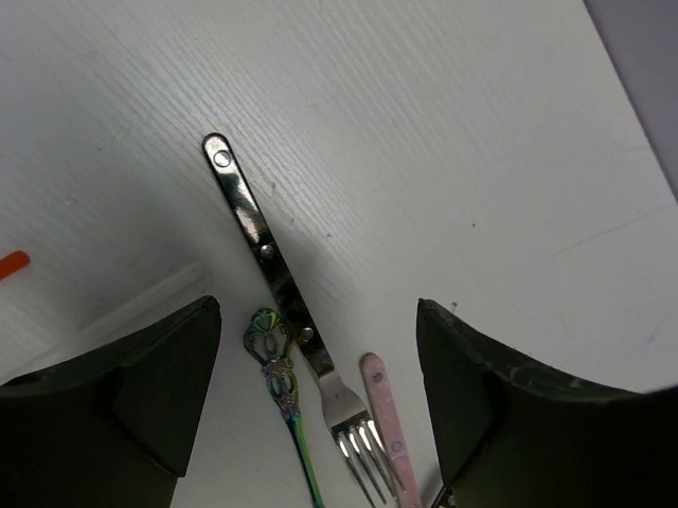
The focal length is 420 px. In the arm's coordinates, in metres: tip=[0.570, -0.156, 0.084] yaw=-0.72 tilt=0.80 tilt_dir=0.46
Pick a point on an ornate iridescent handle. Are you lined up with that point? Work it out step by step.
Ornate iridescent handle: pixel (267, 327)
Going straight down, the gripper lands at: (280, 276)
Gap right in the image ≈ -0.005 m
Gap up in the image ≈ -0.028 m
Image right, in the arm's axes = (cos(yaw), sin(yaw)) = (cos(-0.72), sin(-0.72)) = (0.752, -0.659)
Image up, in the arm's axes = (-sin(yaw), cos(yaw)) = (0.659, 0.752)
Move = gap right * image right + gap up * image up = -0.005 * (0.752, -0.659) + (-0.028) * (0.659, 0.752) = (-0.022, -0.018) m
Goal = tip + move = (0.570, -0.156) + (-0.022, -0.018) = (0.548, -0.174) m
Length of the move = sqrt((-0.022)^2 + (-0.018)^2) = 0.028 m
Lined up (within 0.02 m)? 0.028 >= 0.02, so no
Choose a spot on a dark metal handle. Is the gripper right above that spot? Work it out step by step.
Dark metal handle: pixel (217, 150)
Going straight down, the gripper lands at: (280, 276)
Gap right in the image ≈ -0.027 m
Gap up in the image ≈ 0.058 m
Image right, in the arm's axes = (cos(yaw), sin(yaw)) = (cos(-0.72), sin(-0.72)) = (0.752, -0.659)
Image up, in the arm's axes = (-sin(yaw), cos(yaw)) = (0.659, 0.752)
Move = gap right * image right + gap up * image up = -0.027 * (0.752, -0.659) + 0.058 * (0.659, 0.752) = (0.018, 0.061) m
Goal = tip + move = (0.570, -0.156) + (0.018, 0.061) = (0.588, -0.095) m
Length of the move = sqrt(0.018^2 + 0.061^2) = 0.064 m
Lined up (within 0.02 m)? 0.064 >= 0.02, so no
